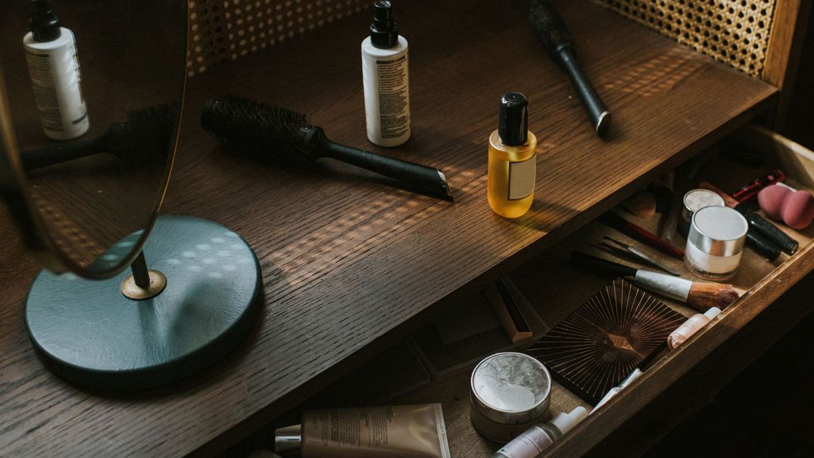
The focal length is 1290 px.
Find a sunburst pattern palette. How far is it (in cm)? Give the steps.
Location: (606, 339)
Edges: (551, 371), (666, 305)
Size in the image = √((666 − 551)² + (371 − 305)²) = 133 px
Real size ≈ 10.8 cm
Distance = focal length × real size ÷ size in the image = 1290 × 10.8 ÷ 133 = 104.8 cm
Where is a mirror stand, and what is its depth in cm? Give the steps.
Location: (149, 308)
Edges: (37, 349), (258, 268)
Size in the image = √((258 − 37)² + (349 − 268)²) = 235 px
Real size ≈ 17.1 cm
Distance = focal length × real size ÷ size in the image = 1290 × 17.1 ÷ 235 = 93.9 cm
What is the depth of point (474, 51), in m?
1.281
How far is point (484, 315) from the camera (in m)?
1.090
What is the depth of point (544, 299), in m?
1.105
